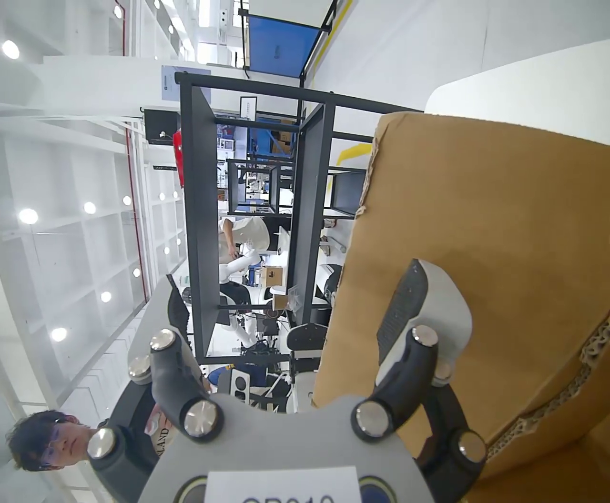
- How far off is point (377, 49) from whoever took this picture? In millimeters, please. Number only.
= 1656
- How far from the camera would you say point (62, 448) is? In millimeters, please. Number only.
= 671
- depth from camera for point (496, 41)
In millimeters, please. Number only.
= 791
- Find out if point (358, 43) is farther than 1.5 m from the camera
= yep
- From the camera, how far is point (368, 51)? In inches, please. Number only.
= 70.4
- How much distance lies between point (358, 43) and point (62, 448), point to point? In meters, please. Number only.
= 3.127
